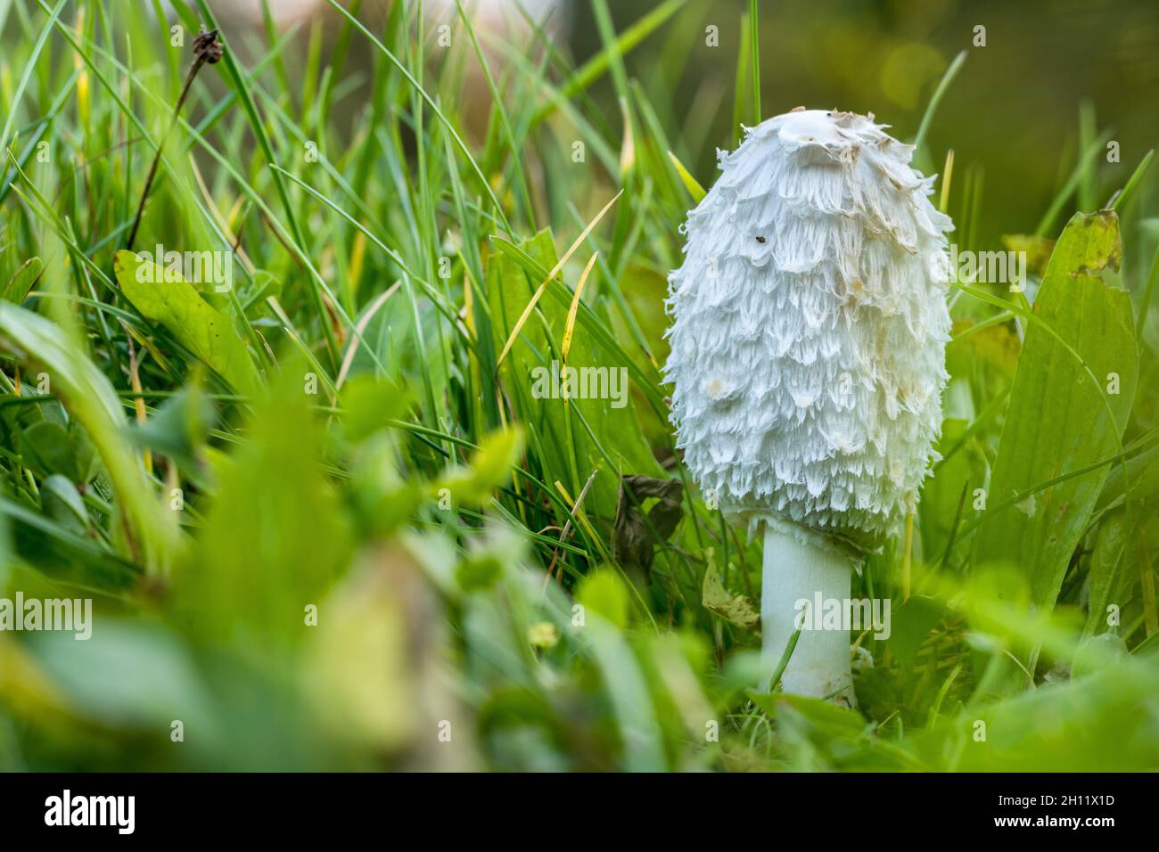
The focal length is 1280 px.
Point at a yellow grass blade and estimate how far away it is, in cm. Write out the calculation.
Pixel: (548, 280)
Edge pixels: (495, 367), (620, 192)
Apparent span = sqrt((620 - 495)**2 + (367 - 192)**2) = 215 px
Physical span ~ 4.9 cm
Distance from the camera = focal length * physical span / apparent span = 1280 * 4.9 / 215 = 29.2 cm
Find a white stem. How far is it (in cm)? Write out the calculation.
Pixel: (804, 593)
Edge pixels: (779, 525), (821, 697)
Apparent span = sqrt((821 - 779)**2 + (697 - 525)**2) = 177 px
Physical span ~ 3.9 cm
Distance from the camera = focal length * physical span / apparent span = 1280 * 3.9 / 177 = 28.2 cm
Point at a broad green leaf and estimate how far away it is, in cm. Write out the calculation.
Pixel: (1064, 409)
Edge pixels: (1032, 601), (1105, 211)
Apparent span = sqrt((1105 - 1032)**2 + (601 - 211)**2) = 397 px
Physical span ~ 8.8 cm
Distance from the camera = focal length * physical span / apparent span = 1280 * 8.8 / 397 = 28.4 cm
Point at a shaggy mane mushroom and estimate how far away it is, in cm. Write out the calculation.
Pixel: (809, 359)
Edge pixels: (804, 693), (818, 114)
Apparent span = sqrt((818 - 804)**2 + (693 - 114)**2) = 579 px
Physical span ~ 11.9 cm
Distance from the camera = focal length * physical span / apparent span = 1280 * 11.9 / 579 = 26.3 cm
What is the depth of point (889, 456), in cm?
26.7
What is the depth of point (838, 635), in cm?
27.7
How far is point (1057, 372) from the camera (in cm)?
28.2
